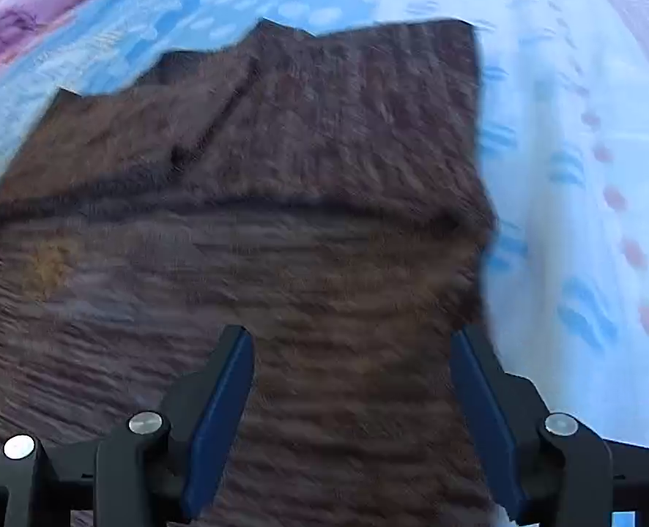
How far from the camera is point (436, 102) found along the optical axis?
0.23 m

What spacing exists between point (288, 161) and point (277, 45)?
14.0cm

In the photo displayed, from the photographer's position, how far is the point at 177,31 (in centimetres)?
47.1

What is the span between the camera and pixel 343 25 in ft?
1.12

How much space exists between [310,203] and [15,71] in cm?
76.3

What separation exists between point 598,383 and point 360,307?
92mm

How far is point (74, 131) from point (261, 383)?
0.32m

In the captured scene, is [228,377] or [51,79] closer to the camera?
[228,377]

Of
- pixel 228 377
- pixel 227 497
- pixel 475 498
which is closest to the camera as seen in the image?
pixel 228 377

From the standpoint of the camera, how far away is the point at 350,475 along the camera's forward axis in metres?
0.13

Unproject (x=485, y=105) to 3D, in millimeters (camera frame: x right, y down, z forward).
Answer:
(93, -91, 239)

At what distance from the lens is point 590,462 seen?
62mm

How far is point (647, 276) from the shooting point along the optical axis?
0.480 ft

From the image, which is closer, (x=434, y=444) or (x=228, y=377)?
(x=228, y=377)

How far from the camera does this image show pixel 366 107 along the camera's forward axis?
0.25 metres

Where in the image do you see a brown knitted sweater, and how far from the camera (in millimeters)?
[271,184], 225 millimeters

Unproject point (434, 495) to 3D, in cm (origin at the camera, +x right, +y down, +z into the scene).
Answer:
(3.2, 7.1, 12.1)

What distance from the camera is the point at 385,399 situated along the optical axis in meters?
0.14
